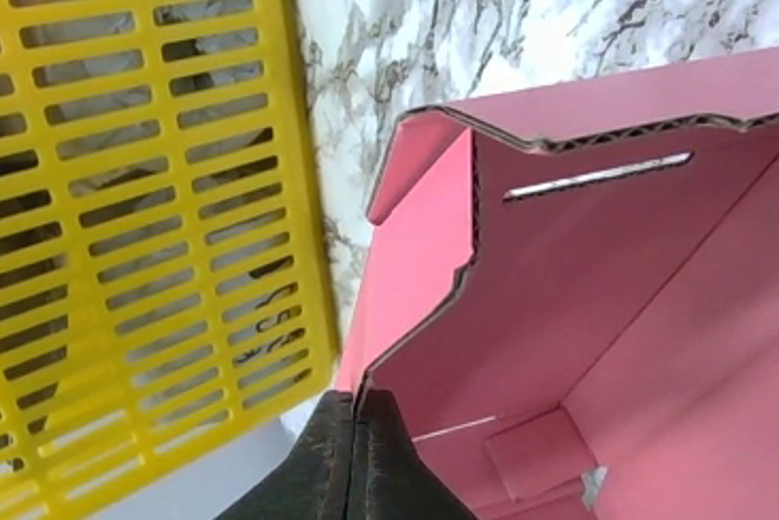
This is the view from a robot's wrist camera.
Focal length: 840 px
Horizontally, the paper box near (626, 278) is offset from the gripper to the right.
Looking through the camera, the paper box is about 16.7 cm away.
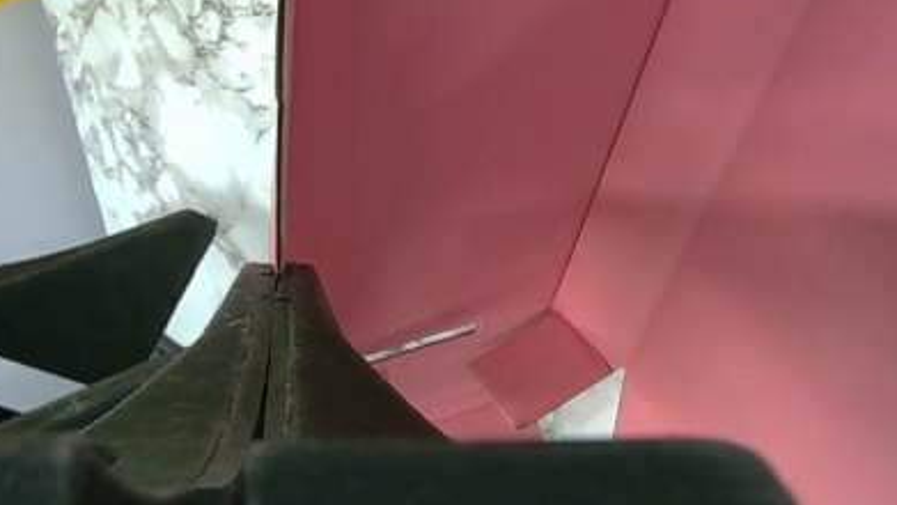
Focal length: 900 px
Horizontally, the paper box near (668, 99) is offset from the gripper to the right.
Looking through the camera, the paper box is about 17.0 cm away.
